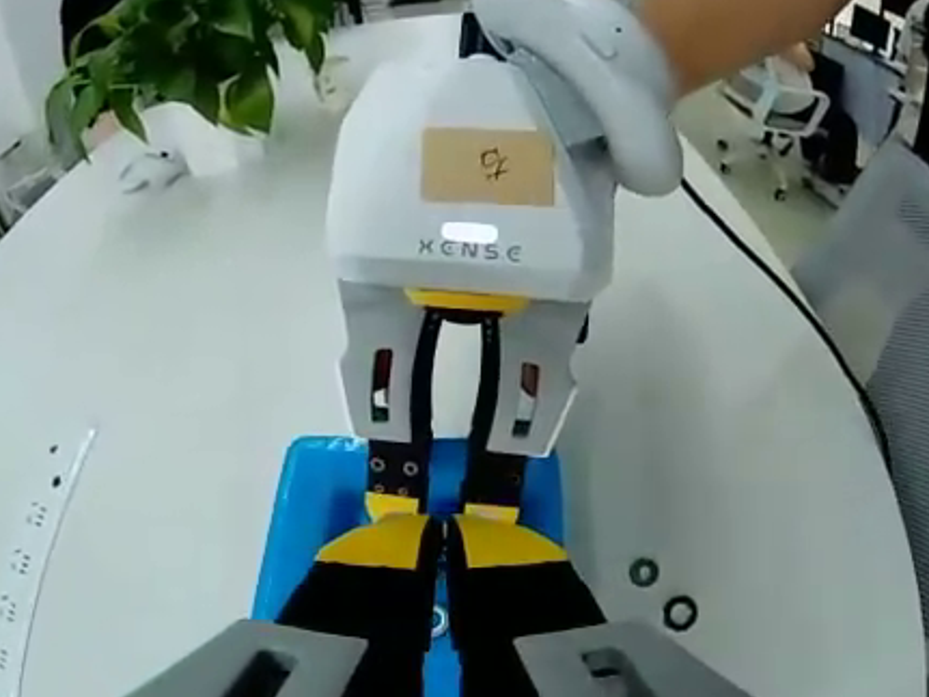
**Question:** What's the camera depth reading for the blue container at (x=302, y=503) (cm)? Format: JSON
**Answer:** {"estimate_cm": 19}

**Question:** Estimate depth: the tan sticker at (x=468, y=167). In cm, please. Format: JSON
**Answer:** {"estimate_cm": 9}

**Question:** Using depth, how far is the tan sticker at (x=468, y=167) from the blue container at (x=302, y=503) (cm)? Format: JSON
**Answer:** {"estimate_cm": 17}

